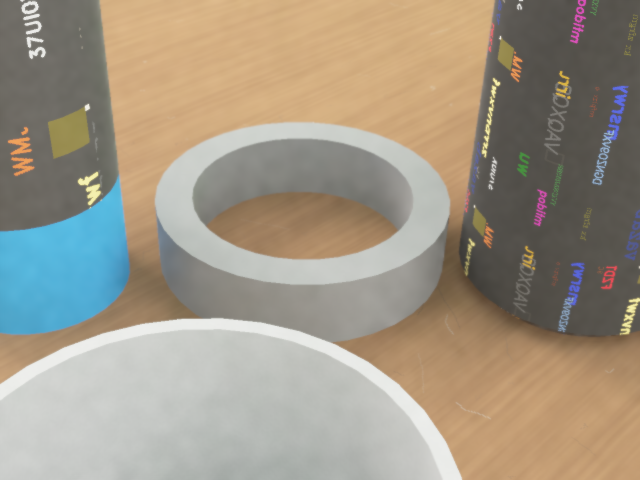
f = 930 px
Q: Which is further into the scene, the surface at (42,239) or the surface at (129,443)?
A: The surface at (42,239).
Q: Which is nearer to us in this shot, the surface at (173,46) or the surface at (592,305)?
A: The surface at (592,305).
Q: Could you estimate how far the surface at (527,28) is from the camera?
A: ~0.254 metres.
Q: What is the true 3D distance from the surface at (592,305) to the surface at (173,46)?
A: ~0.271 metres.
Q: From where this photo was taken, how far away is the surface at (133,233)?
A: ~0.340 metres.
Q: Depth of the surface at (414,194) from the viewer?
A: ~0.323 metres.
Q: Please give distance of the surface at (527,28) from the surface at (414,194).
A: ~0.084 metres.
